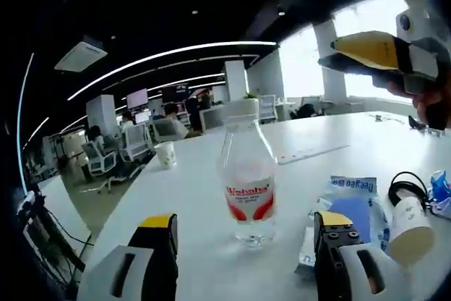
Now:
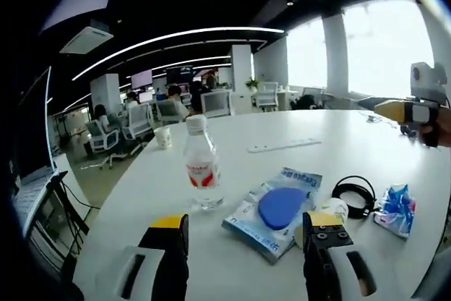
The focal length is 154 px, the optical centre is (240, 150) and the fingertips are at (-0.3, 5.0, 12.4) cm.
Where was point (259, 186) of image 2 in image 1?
[316, 203]
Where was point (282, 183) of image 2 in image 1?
[338, 194]
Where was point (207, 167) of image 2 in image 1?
[267, 187]
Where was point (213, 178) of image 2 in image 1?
[272, 204]
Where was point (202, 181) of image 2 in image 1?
[254, 213]
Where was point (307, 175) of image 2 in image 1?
[361, 180]
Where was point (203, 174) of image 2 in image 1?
[258, 201]
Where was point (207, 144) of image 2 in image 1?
[262, 146]
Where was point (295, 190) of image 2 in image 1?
[356, 200]
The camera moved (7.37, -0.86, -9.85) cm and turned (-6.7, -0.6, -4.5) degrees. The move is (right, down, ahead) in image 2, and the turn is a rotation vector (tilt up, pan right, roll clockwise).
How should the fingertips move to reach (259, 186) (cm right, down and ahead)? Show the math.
Same point in image 1: (316, 203)
Lens distortion: too large to triangulate
Estimated depth ~ 31.7 cm
Right of the camera ~ 4.0 cm
Down from the camera ~ 7.6 cm
Offset = (right, down, depth) - fingertips = (4.0, 7.6, 31.7) - (-0.3, 5.0, 12.4) = (4.3, 2.6, 19.3) cm
If I closed now, would that point be between the fingertips? no
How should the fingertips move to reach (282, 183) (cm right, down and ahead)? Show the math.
Same point in image 1: (338, 194)
Lens distortion: too large to triangulate
Estimated depth ~ 32.2 cm
Right of the camera ~ 9.2 cm
Down from the camera ~ 7.3 cm
Offset = (right, down, depth) - fingertips = (9.2, 7.3, 32.2) - (-0.3, 5.0, 12.4) = (9.5, 2.3, 19.8) cm
If I closed now, would that point be between the fingertips? no
